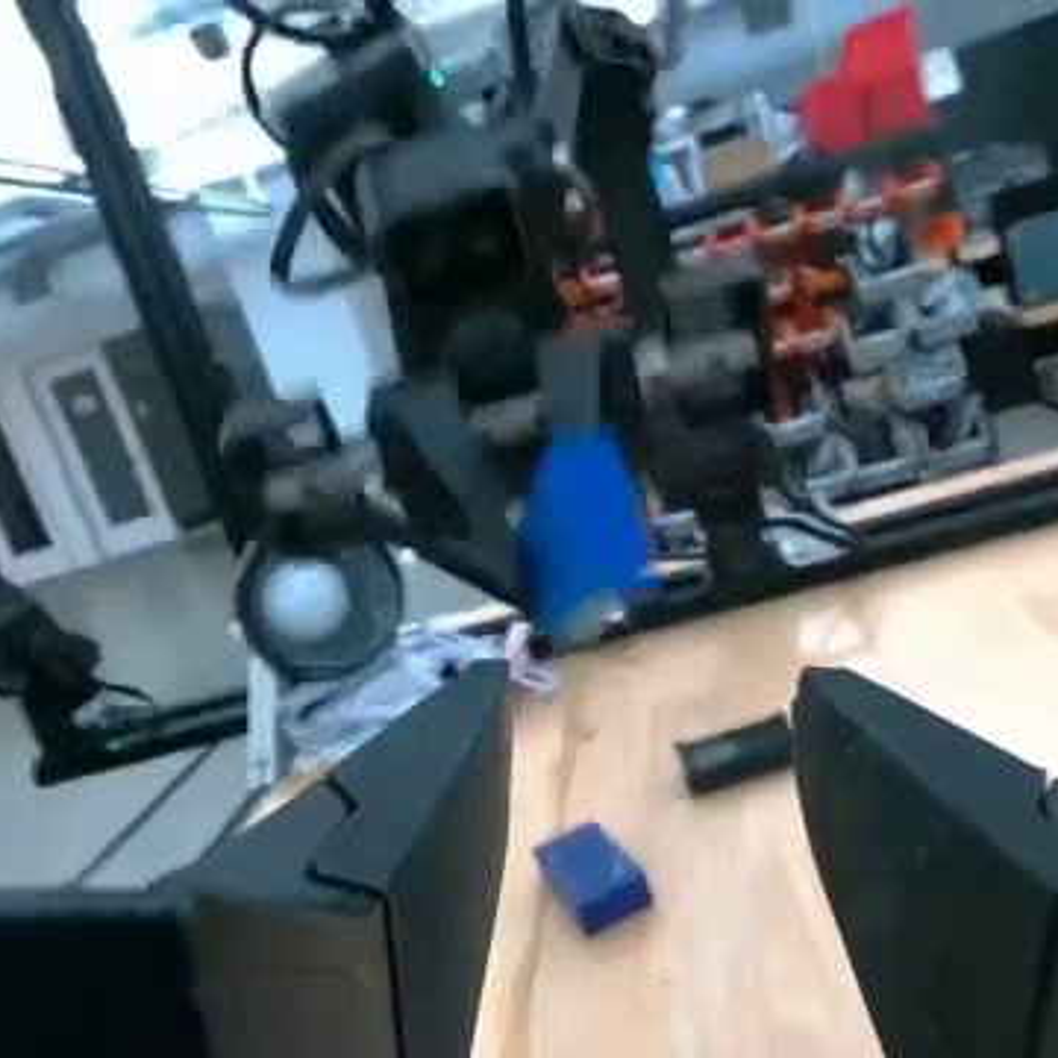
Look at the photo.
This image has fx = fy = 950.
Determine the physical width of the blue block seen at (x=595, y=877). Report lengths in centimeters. 3.7 cm
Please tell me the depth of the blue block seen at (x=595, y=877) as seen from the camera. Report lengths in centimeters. 42.0 cm
